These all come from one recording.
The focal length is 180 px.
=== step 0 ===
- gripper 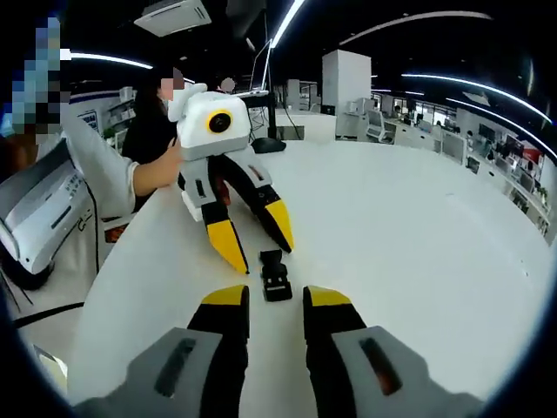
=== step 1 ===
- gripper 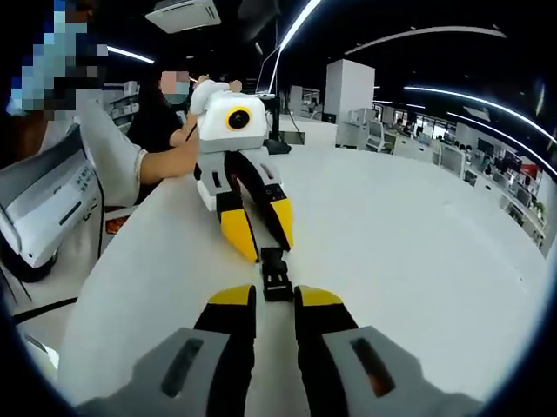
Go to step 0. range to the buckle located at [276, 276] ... 13 centimeters.
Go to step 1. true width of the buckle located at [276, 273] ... 2 centimeters.
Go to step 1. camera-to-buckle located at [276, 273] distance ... 14 centimeters.
